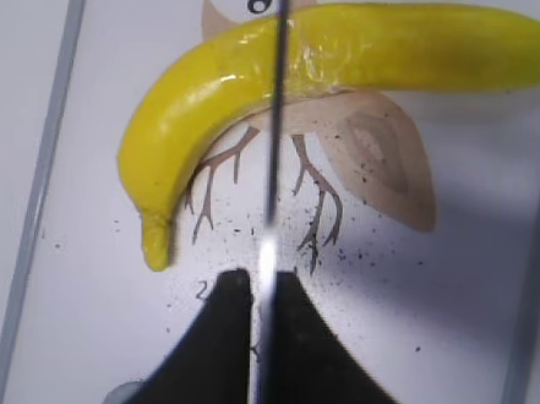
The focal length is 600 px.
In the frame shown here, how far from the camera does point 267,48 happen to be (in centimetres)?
22.2

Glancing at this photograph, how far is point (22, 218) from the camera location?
28.5cm

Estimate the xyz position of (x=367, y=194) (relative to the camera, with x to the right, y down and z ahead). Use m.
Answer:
(0.040, -0.003, 0.250)

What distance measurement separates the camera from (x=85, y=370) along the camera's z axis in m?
0.279

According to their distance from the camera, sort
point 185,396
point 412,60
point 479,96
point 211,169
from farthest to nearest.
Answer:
point 211,169
point 479,96
point 412,60
point 185,396

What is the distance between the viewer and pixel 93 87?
27.2 cm

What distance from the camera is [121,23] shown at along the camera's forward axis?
0.268 m

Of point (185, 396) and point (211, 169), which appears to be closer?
point (185, 396)

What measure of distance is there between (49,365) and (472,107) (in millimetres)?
219

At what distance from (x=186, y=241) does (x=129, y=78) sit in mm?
78

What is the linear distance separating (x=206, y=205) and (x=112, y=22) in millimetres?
95

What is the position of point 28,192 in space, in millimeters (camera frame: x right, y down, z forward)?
(-115, -4, 284)

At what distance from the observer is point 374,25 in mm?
216

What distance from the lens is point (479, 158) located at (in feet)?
0.797

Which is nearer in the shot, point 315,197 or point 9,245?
point 315,197

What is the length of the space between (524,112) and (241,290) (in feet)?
0.576

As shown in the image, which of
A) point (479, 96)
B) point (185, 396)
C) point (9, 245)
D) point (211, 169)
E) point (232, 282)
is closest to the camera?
point (185, 396)

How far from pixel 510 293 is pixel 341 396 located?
0.612ft

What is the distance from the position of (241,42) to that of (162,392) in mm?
168

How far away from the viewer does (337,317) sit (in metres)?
0.256

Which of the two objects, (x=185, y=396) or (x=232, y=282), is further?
(x=232, y=282)

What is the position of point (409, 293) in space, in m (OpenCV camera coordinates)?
(0.056, 0.037, 0.250)

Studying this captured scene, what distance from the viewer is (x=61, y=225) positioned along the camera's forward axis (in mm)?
278
